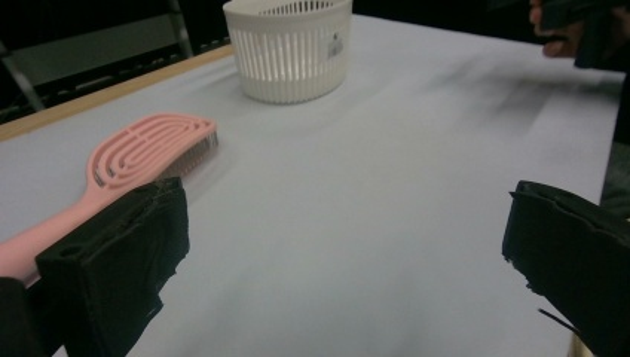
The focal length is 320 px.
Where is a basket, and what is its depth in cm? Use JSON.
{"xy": [290, 33], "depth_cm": 33.0}
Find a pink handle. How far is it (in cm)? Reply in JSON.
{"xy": [28, 243], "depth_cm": 20.3}
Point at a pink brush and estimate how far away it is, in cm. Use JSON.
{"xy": [158, 148], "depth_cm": 26.9}
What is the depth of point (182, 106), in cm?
39.5
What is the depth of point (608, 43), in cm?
33.3
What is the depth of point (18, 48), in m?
1.320
